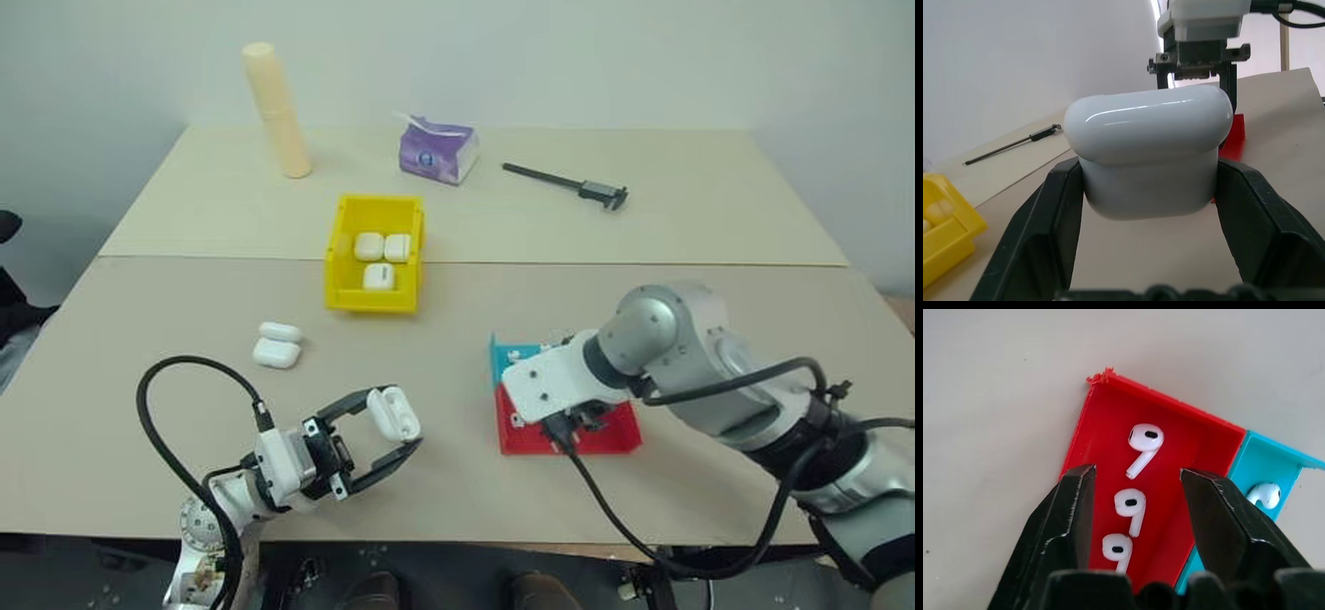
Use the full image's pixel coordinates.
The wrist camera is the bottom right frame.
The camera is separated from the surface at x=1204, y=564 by 0.078 m.
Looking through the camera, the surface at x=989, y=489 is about 0.128 m away.
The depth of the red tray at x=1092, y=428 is 0.127 m.
